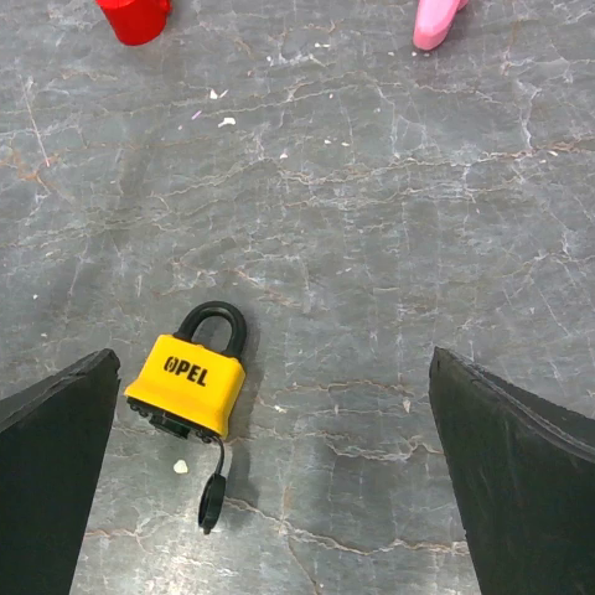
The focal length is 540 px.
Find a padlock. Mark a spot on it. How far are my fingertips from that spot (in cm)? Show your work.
Where the fingertips would meet: pixel (272, 361), depth ≈ 14.9 cm
Padlock: pixel (181, 393), depth ≈ 24.1 cm
Forward = object depth − fingertip depth = 24.1 − 14.9 = 9.2 cm
Right of the fingertips ≈ -4.1 cm
Down from the fingertips ≈ 2.5 cm
Straight-line distance = √(forward² + right² + down²) = √(9.2² + (-4.1)² + 2.5²) = 10.4 cm
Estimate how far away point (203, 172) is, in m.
0.317
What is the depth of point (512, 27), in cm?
30.9
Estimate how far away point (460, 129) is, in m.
0.292
